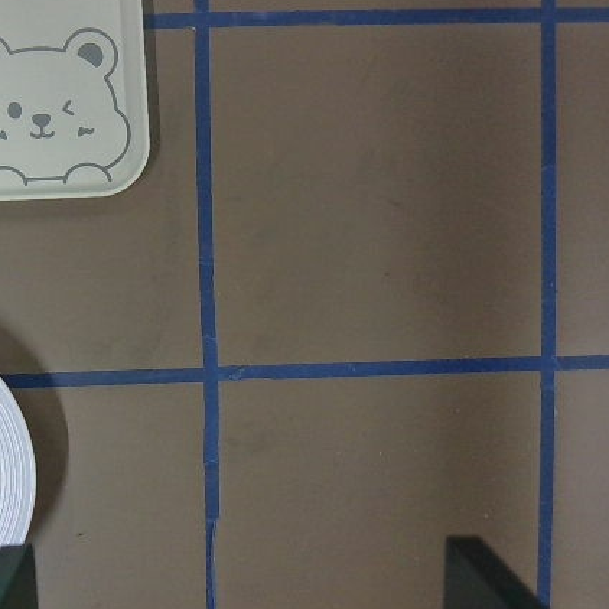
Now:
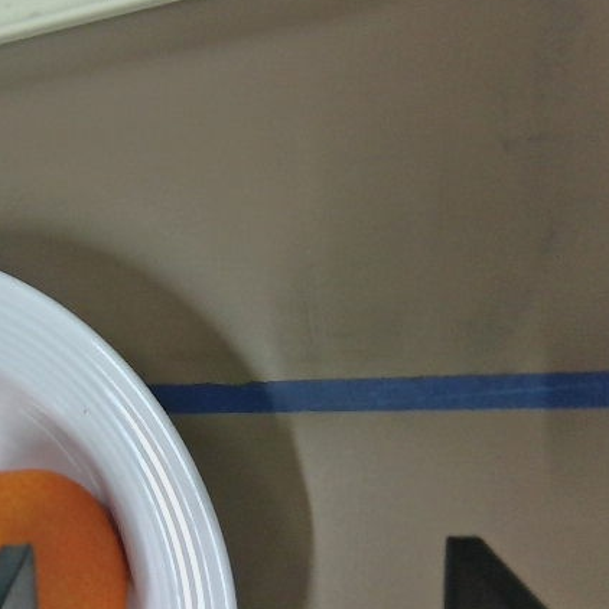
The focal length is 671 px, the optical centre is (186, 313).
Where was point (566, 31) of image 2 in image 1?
[175, 237]
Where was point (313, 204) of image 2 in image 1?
[76, 295]
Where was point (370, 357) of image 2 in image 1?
[97, 362]
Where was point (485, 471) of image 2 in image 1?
[142, 409]
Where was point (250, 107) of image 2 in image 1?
[49, 250]
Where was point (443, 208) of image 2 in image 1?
[129, 301]
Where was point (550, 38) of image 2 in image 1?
[169, 239]
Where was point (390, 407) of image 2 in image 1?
[105, 384]
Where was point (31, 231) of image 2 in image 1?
out of view
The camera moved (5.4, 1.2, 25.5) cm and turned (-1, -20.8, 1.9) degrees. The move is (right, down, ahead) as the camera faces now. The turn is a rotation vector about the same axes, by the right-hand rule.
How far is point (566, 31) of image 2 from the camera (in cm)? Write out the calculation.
Match in image 1: (175, 237)
Lens distortion: small
Corrected for the turn = (175, 237) rotated by (1, 20.8, -1.9) degrees = (426, 216)
Shift in y = 216 - 31 = 185 px
Pixels from centre = 216 - 313 = -97 px
Depth = (focal length * move down - pixels from centre * move ahead) / shift = (671 * 1.2 - (-97) * 25.5) / 185 = (805.2 - (-2473.5)) / 185 = 3278.7 / 185 = 17.7 cm
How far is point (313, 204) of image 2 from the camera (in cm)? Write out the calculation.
Match in image 1: (76, 295)
Lens distortion: small
Corrected for the turn = (76, 295) rotated by (1, 20.8, -1.9) degrees = (322, 283)
Shift in y = 283 - 204 = 79 px
Pixels from centre = 283 - 313 = -30 px
Depth = (focal length * move down - pixels from centre * move ahead) / shift = (671 * 1.2 - (-30) * 25.5) / 79 = (805.2 - (-765)) / 79 = 1570.2 / 79 = 19.9 cm
